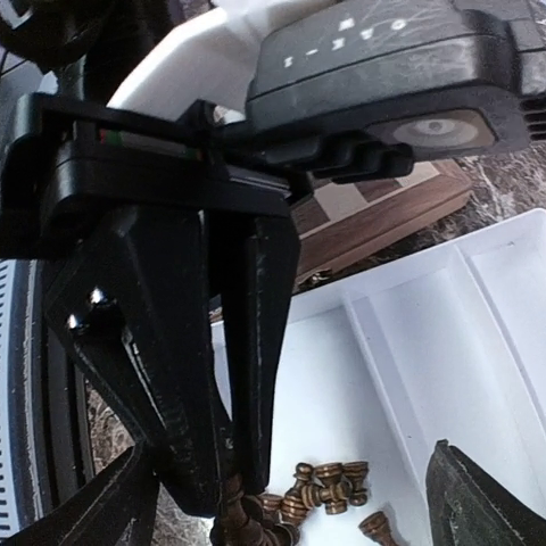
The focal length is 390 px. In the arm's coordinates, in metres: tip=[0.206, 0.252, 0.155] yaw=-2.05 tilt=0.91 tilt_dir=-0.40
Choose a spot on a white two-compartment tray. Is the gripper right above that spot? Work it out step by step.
White two-compartment tray: pixel (477, 341)
Going straight down, the gripper lands at: (316, 462)
Offset right in the picture ≈ 0.112 m
Offset up in the picture ≈ 0.072 m
Picture right, in the arm's axes = (cos(yaw), sin(yaw)) = (cos(-2.05), sin(-2.05)) = (-0.461, -0.887)
Picture up, in the arm's axes = (-sin(yaw), cos(yaw)) = (0.887, -0.461)
Move = offset right × picture right + offset up × picture up = 0.112 × (-0.461, -0.887) + 0.072 × (0.887, -0.461) = (0.012, -0.133) m
New position = tip + move = (0.206, 0.252) + (0.012, -0.133) = (0.218, 0.119) m
Distance to move = √(0.012² + (-0.133)²) = 0.134 m
Lined up (within 0.02 m)? 0.134 ≥ 0.02, so no
